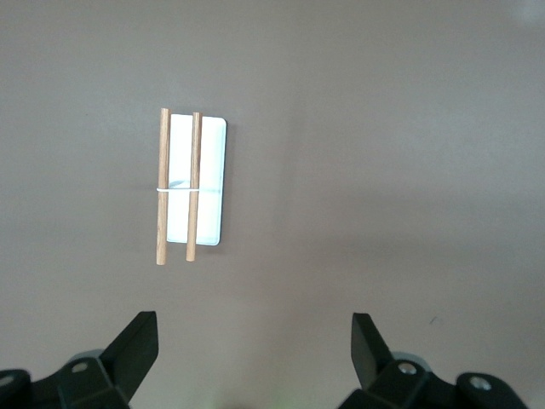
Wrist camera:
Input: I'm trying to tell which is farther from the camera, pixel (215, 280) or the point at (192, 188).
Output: Pixel (215, 280).
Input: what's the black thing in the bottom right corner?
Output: a gripper finger
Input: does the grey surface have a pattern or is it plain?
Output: It's mostly plain, with faint smudges and a tiny dark mark on the right.
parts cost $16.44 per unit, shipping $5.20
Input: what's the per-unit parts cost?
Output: $16.44
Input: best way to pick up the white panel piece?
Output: gently, across its narrow width
